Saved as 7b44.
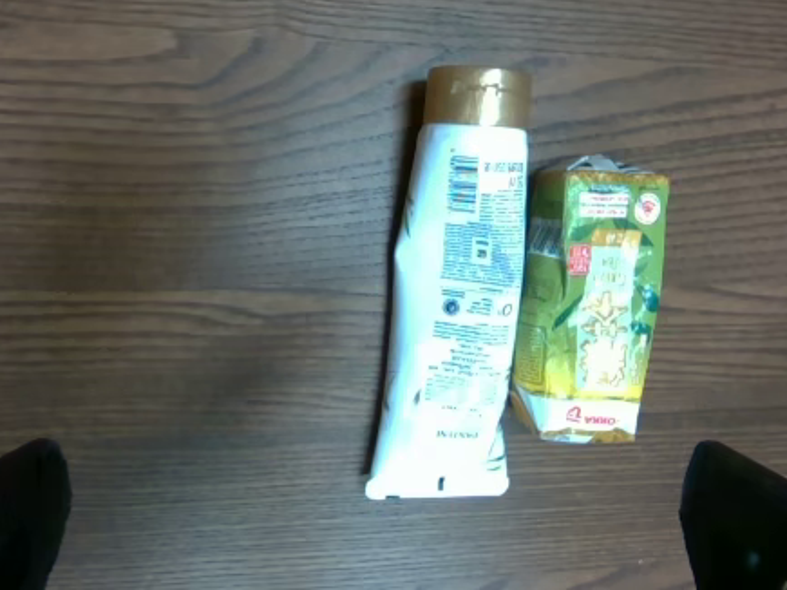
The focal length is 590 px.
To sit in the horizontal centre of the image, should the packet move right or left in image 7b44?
left

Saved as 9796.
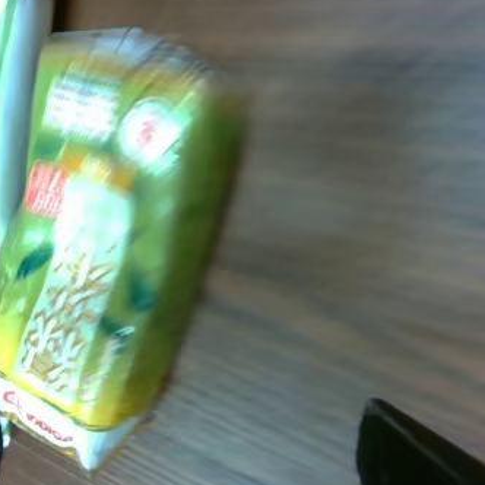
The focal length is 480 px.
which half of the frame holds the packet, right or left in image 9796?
left

